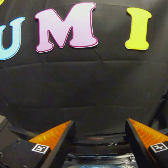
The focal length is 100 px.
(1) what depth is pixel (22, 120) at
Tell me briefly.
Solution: Pixel (22, 120) sits about 80 centimetres away.
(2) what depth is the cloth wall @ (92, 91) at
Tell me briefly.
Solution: The cloth wall @ (92, 91) sits about 63 centimetres away.
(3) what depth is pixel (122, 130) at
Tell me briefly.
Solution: Pixel (122, 130) sits about 78 centimetres away.
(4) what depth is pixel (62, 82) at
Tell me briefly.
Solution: Pixel (62, 82) sits about 61 centimetres away.
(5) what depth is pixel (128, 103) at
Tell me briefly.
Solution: Pixel (128, 103) sits about 65 centimetres away.
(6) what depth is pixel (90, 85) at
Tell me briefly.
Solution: Pixel (90, 85) sits about 61 centimetres away.
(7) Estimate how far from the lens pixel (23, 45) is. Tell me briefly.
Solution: The camera is 52 centimetres from pixel (23, 45).
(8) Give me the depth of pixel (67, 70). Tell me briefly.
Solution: Its depth is about 58 centimetres.
